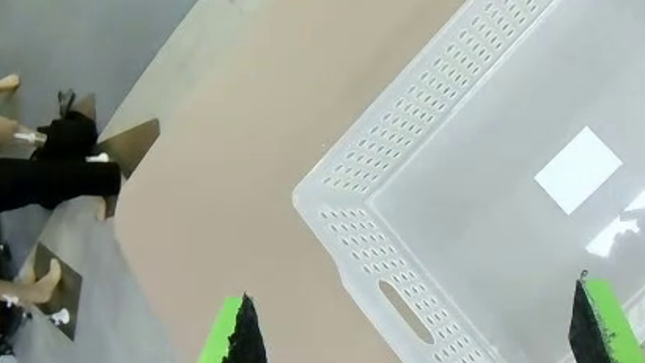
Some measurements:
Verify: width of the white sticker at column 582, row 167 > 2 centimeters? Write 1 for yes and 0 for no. 1
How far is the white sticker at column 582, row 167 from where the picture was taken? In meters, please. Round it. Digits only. 0.37
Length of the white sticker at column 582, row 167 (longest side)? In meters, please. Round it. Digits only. 0.05
